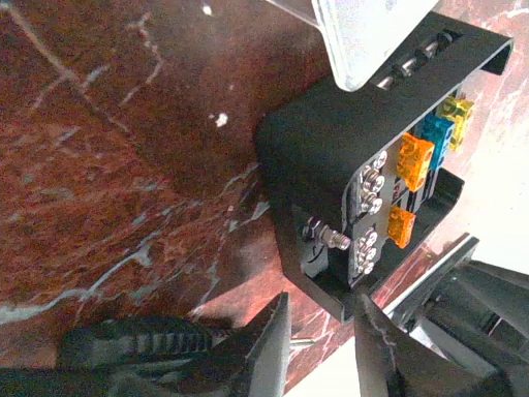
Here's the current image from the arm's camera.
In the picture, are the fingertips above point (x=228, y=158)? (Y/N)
N.

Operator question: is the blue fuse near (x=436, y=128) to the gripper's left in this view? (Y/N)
N

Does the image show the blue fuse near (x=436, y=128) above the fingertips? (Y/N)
Y.

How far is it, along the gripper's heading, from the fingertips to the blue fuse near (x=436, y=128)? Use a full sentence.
The remaining forward travel before the fingers are even with the blue fuse near (x=436, y=128) is 3.1 cm.

